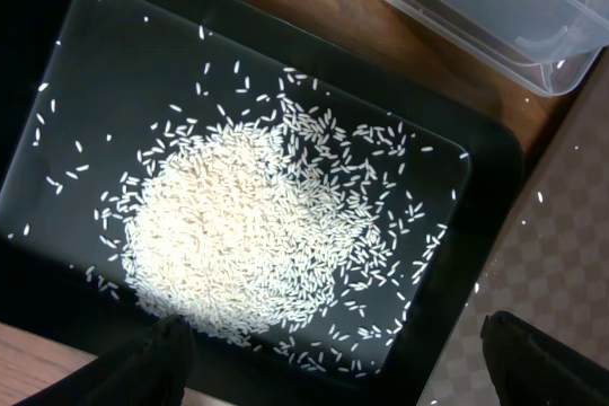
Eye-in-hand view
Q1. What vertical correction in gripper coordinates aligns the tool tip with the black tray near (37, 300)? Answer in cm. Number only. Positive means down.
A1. 6.3

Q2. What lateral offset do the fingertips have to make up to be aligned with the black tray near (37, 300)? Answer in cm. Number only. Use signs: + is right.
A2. -16.3

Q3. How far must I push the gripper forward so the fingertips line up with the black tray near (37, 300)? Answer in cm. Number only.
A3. 8.4

